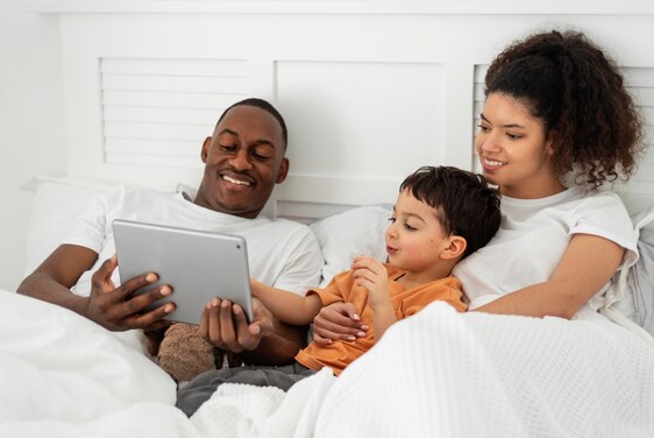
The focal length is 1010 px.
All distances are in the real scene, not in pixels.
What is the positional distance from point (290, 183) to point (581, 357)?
1027 mm

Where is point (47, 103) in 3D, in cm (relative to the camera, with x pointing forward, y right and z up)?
(264, -73, 30)

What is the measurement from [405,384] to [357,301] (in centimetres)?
59

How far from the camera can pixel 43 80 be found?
8.61 ft

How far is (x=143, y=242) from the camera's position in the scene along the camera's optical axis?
67.3 inches

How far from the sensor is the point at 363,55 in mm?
2292

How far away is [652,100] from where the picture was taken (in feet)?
6.87

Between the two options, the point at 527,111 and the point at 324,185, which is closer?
the point at 527,111

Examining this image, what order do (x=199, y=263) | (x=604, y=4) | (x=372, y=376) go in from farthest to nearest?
(x=604, y=4) → (x=199, y=263) → (x=372, y=376)

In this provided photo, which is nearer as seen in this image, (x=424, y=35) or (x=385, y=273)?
(x=385, y=273)

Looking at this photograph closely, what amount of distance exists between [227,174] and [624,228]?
2.77 ft

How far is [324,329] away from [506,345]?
1.35 feet

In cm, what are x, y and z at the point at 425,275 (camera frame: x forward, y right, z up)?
(192, 19, -11)

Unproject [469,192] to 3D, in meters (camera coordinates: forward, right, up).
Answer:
(1.89, 0.27, 0.05)

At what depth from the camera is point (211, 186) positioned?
2.25 m

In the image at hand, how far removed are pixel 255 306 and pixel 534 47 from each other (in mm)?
767

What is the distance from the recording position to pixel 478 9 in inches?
84.4

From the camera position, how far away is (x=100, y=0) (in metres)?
2.50

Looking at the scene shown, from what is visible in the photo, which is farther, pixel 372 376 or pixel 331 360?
pixel 331 360

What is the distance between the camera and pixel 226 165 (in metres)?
2.21

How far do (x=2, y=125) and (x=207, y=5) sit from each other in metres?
0.66

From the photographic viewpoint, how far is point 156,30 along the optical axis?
8.15ft

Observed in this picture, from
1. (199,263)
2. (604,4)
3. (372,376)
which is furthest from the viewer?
(604,4)
